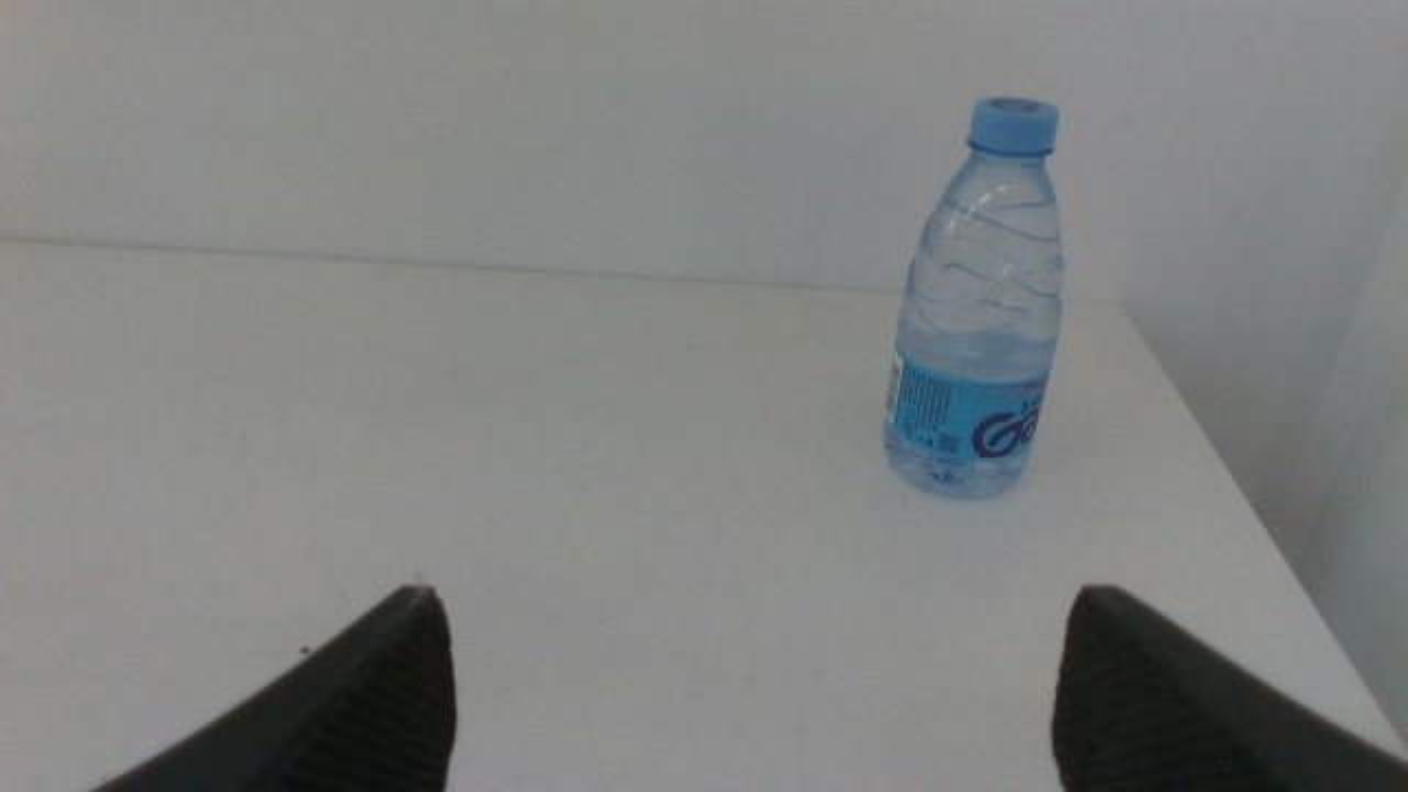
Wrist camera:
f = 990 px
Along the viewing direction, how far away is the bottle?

The bottle sits about 388 millimetres away.

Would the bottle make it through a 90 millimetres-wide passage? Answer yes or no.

yes

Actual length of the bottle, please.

It's 164 millimetres long.

